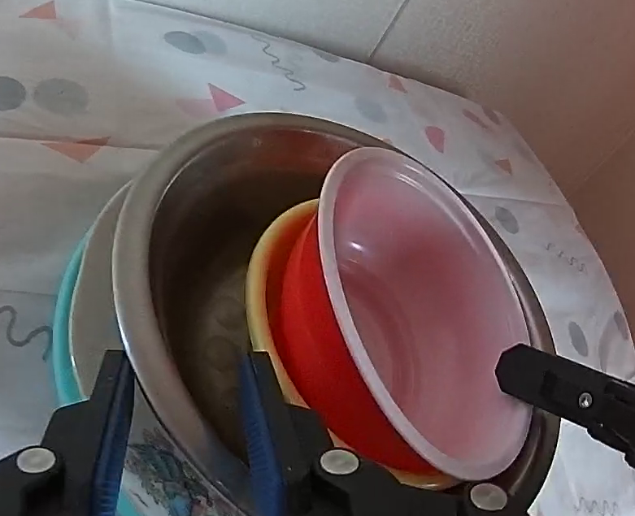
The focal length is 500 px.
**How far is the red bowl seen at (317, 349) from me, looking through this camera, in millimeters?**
130 millimetres

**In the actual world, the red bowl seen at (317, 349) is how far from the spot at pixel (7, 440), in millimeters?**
104 millimetres

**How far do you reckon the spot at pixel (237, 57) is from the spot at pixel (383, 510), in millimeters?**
323 millimetres

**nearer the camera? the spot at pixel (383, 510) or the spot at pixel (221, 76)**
the spot at pixel (383, 510)

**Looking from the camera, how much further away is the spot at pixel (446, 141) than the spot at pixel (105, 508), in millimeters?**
359 millimetres

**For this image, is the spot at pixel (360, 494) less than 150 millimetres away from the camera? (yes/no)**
yes

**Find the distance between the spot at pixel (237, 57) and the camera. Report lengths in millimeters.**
330 millimetres

